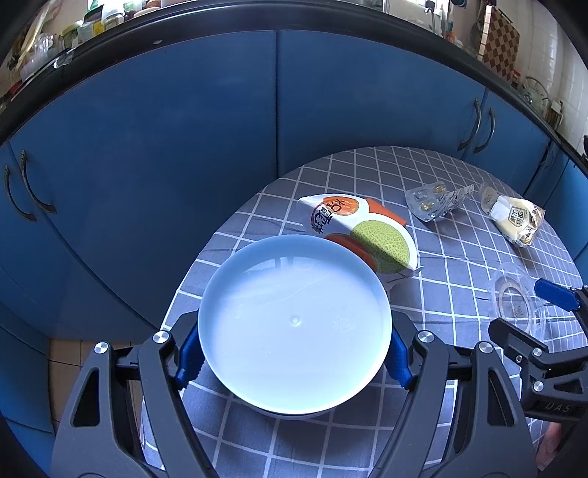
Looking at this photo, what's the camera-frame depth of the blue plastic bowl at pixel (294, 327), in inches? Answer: About 2.9 in from the camera.
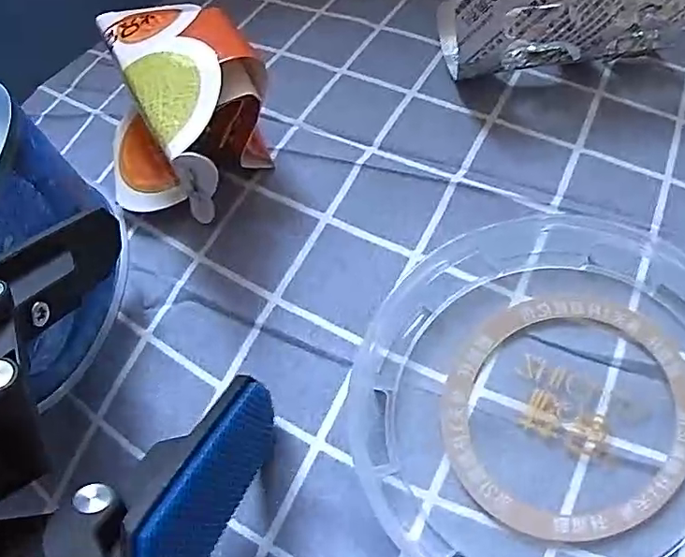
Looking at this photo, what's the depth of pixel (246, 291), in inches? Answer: About 5.7 in from the camera.
